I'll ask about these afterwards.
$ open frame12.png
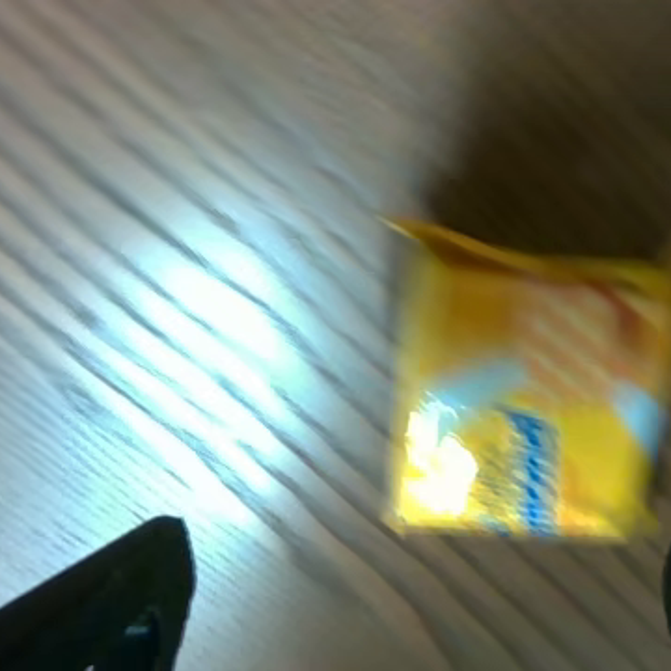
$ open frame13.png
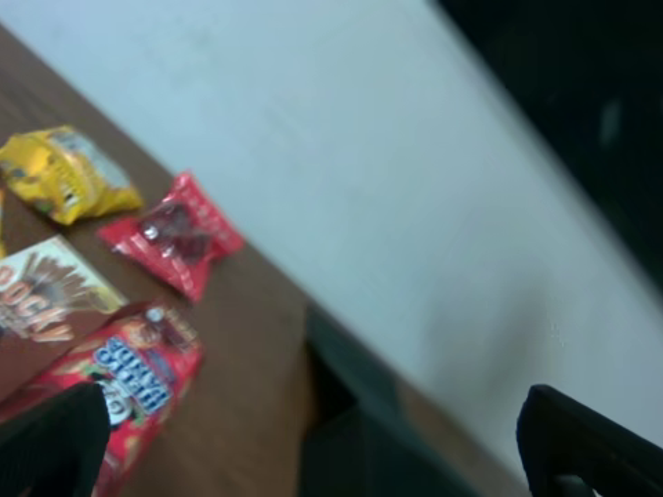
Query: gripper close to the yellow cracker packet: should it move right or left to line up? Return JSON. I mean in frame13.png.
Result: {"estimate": "left"}
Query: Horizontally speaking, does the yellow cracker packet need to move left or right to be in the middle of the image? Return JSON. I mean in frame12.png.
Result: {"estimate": "left"}
